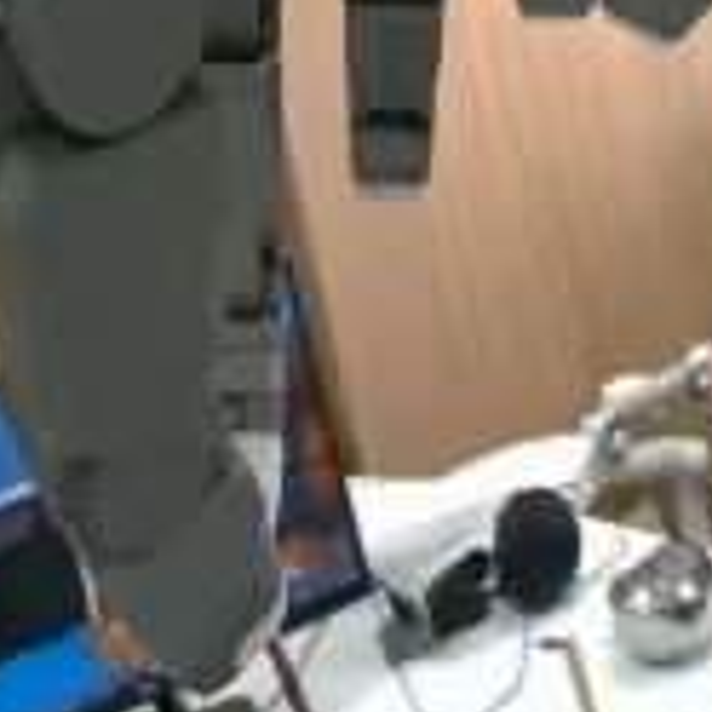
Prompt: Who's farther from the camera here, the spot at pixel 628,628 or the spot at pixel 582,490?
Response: the spot at pixel 582,490

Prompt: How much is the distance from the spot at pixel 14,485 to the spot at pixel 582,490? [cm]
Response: 75.3 centimetres

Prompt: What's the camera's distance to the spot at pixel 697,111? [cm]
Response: 313.7 centimetres

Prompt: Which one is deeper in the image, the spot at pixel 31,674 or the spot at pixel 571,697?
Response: the spot at pixel 31,674

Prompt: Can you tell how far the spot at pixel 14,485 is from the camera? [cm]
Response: 94.3 centimetres

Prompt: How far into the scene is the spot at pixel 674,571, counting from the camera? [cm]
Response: 80.1 centimetres

